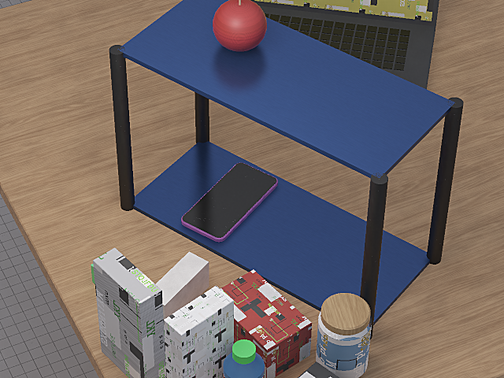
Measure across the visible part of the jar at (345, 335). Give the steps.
True span ≈ 6.9 cm
Opposite edges: (317, 333), (370, 337)
Span in pixels = sqrt((370 - 317)^2 + (337 - 333)^2) = 53 px
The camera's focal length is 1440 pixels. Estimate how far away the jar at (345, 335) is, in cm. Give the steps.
Depth = focal length * true span / span in pixels = 1440 * 6.9 / 53 = 187.5 cm
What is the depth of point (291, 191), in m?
2.193
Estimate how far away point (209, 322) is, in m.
1.801
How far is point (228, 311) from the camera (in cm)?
181.9
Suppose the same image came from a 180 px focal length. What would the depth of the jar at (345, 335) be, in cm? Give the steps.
Depth = focal length * true span / span in pixels = 180 * 6.9 / 53 = 23.4 cm
